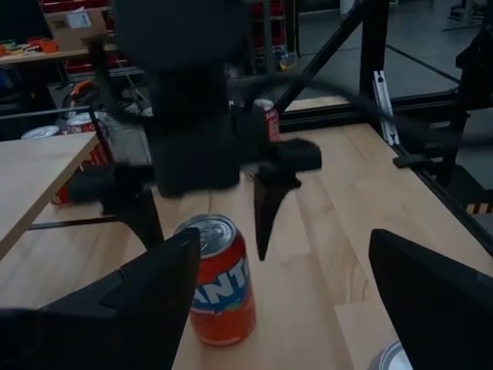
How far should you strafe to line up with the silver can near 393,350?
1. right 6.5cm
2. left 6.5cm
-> 1.
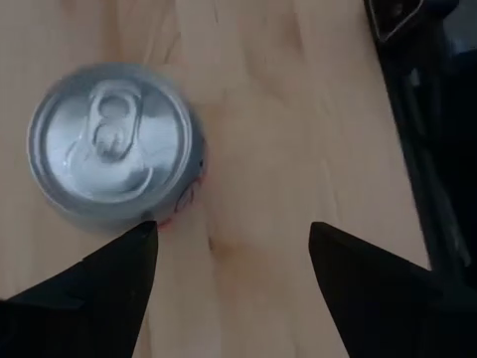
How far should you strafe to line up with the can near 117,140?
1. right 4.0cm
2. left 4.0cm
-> 2.
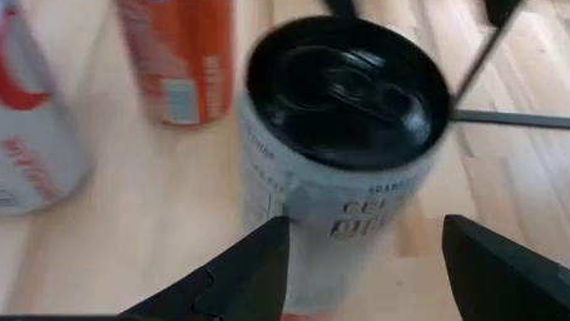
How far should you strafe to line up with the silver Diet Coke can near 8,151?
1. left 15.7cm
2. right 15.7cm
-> 1.
